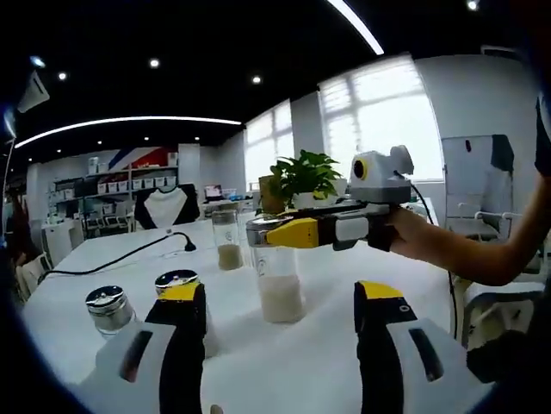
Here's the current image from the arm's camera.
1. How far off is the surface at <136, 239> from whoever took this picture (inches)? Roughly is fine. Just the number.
24
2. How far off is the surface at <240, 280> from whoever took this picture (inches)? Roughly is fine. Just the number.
12
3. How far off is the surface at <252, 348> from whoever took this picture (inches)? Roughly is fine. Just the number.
6
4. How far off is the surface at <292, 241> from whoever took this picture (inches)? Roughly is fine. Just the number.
6
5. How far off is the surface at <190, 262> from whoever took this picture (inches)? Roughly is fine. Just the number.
15
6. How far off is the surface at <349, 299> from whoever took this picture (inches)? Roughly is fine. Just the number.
9
